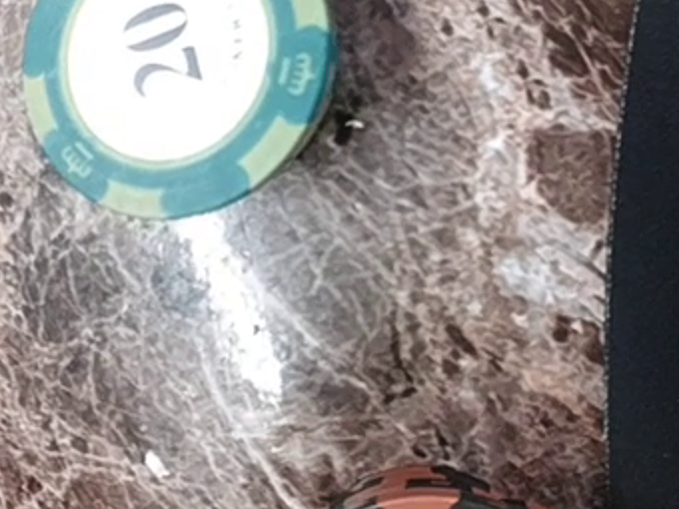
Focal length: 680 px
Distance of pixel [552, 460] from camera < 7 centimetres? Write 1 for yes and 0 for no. 0
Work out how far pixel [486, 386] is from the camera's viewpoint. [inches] The camera is 4.2 inches from pixel [486, 386].
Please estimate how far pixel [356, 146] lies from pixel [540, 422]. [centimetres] Best guess: 5.3 centimetres.
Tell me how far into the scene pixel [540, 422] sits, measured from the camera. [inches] Pixel [540, 422] sits about 4.2 inches away.
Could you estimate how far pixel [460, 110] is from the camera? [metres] The depth is 0.102 metres.
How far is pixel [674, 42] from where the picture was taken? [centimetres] Pixel [674, 42] sits about 9.4 centimetres away.
